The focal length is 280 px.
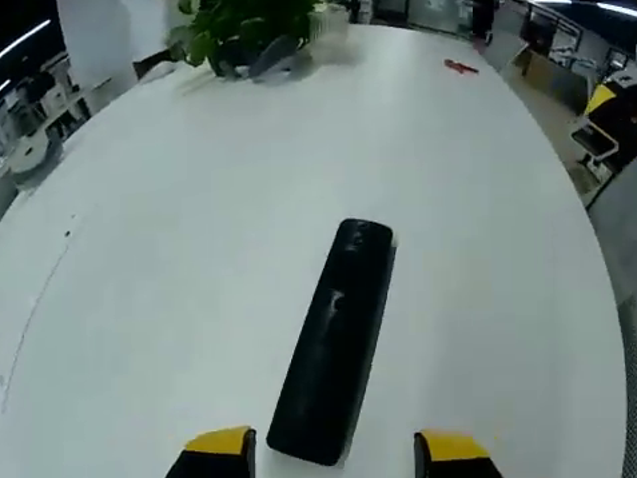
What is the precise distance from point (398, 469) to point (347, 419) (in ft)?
0.138

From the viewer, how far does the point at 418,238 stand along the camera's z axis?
0.203 meters

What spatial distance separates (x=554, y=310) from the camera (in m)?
0.155

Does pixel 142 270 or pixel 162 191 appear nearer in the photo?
pixel 142 270

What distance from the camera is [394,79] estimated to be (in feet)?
1.448

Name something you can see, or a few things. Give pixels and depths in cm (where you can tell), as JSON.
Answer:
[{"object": "potted plant", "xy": [250, 8]}, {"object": "white table", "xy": [136, 215], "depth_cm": 24.9}, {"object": "black remote control", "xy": [334, 338], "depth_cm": 14.6}]

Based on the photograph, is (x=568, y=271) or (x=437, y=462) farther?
(x=568, y=271)

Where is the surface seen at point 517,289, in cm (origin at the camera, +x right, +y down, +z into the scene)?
(14.8, 3.1, 17.0)

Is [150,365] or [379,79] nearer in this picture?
[150,365]

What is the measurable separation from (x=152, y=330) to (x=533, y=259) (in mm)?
303

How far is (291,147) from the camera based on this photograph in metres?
0.292

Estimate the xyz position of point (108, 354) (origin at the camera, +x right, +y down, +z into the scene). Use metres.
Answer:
(-0.162, 0.077, 0.157)

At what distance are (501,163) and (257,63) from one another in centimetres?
41.6

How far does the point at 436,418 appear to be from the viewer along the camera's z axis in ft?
0.401

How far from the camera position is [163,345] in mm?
161

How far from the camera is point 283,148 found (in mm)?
291

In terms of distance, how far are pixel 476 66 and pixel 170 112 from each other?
76.0 cm

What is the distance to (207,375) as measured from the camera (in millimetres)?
147
